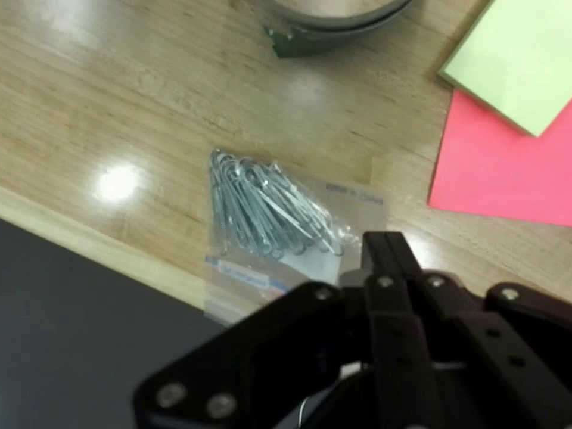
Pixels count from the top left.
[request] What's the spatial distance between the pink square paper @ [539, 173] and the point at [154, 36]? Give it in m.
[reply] 0.190 m.
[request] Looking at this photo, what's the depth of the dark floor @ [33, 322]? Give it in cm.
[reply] 28.7 cm.
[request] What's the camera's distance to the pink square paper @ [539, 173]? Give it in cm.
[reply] 19.8 cm.
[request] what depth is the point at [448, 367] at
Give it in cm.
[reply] 9.3 cm.
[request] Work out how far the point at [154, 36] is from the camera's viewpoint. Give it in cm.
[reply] 20.5 cm.
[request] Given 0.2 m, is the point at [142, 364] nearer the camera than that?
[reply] No.
